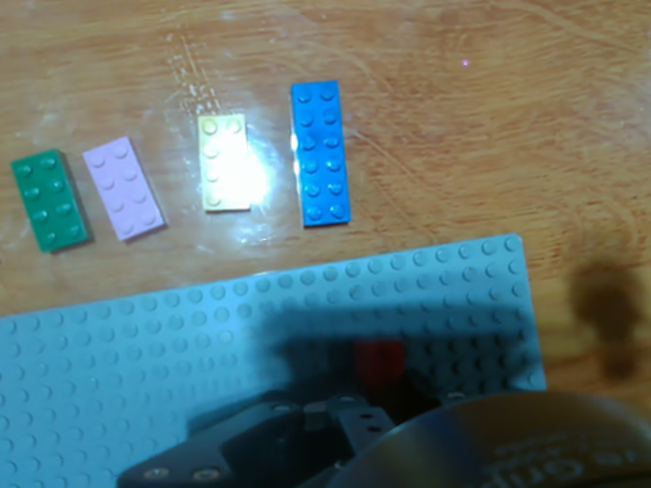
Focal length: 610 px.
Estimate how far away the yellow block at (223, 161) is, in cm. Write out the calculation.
True size ≈ 3.2 cm
Edges: (221, 116), (226, 210)
Size in the image = √((226 − 221)² + (210 − 116)²) = 94 px
Distance from the camera = focal length × true size / size in the image = 610 × 3.2 / 94 = 20.8 cm
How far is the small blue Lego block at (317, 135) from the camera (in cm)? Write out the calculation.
True size ≈ 4.8 cm
Edges: (313, 83), (326, 224)
Size in the image = √((326 − 313)² + (224 − 83)²) = 142 px
Distance from the camera = focal length × true size / size in the image = 610 × 4.8 / 142 = 20.6 cm
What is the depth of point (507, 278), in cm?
21.6
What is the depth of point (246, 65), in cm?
21.7
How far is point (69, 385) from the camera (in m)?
0.21
